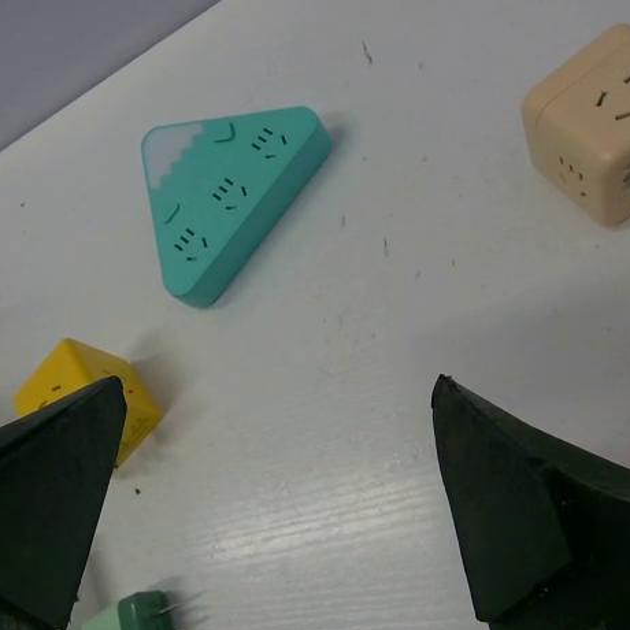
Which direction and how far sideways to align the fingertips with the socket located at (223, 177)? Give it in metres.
left: 0.043m
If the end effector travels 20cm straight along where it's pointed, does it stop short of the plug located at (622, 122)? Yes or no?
no
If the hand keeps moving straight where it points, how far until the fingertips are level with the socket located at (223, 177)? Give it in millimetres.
220mm
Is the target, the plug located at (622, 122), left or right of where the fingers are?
right
